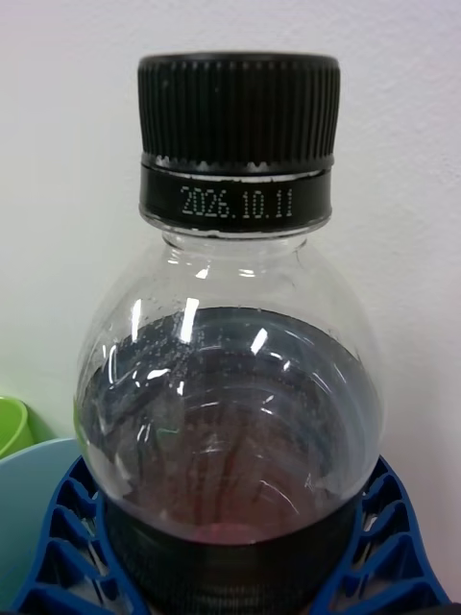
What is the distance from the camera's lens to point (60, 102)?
8.69 inches

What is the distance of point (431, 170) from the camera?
0.161 m

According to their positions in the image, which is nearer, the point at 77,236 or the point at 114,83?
the point at 114,83

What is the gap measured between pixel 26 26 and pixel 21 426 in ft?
1.068

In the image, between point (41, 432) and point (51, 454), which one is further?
point (41, 432)

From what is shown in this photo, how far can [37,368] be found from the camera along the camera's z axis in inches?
13.68

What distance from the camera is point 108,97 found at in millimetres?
203

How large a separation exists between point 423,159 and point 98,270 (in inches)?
7.84

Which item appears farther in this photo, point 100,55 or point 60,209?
point 60,209

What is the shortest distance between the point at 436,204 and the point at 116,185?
169mm

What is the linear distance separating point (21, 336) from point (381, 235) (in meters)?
0.311

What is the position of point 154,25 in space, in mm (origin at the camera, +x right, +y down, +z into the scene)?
(-35, -136, 178)

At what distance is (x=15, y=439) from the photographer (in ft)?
1.158

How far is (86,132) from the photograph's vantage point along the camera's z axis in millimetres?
218

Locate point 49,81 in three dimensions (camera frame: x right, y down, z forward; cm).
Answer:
(-10.4, -13.5, 21.9)

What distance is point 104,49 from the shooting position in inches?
7.64

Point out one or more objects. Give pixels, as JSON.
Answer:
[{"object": "bottle", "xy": [236, 385]}]

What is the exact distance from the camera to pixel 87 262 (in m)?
0.257
